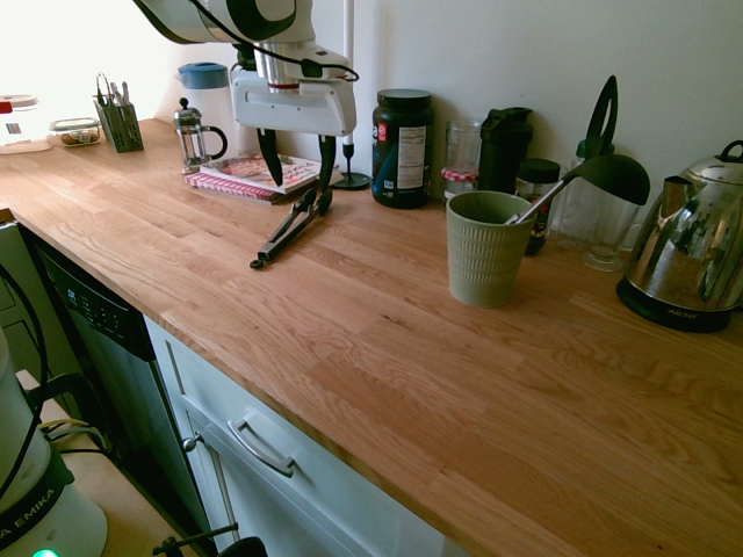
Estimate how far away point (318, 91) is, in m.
0.632
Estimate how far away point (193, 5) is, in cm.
51.8
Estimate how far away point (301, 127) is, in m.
0.676
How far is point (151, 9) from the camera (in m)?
0.543
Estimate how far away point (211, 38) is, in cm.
55.7
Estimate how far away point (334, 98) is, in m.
0.624
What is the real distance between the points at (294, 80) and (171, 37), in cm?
16.1
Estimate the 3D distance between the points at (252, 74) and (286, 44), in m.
0.096
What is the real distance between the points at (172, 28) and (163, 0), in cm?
3.2
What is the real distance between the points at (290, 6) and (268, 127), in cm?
18.9
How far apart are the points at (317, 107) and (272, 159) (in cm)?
13.2
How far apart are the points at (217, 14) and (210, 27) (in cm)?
2.5
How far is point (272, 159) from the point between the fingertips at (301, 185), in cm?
6.1
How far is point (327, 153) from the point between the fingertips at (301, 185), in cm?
8.4
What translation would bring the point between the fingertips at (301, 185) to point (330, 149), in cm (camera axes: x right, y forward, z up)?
5.3, -5.6, 4.4
